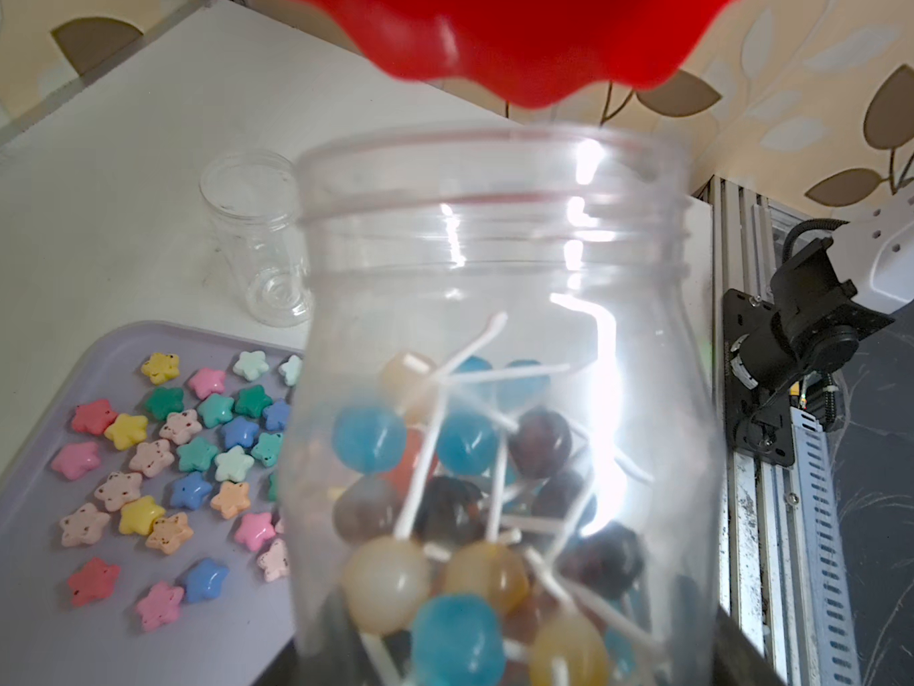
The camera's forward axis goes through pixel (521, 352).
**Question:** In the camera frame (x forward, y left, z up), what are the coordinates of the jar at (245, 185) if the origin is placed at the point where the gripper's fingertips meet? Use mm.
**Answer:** (212, 191, 159)

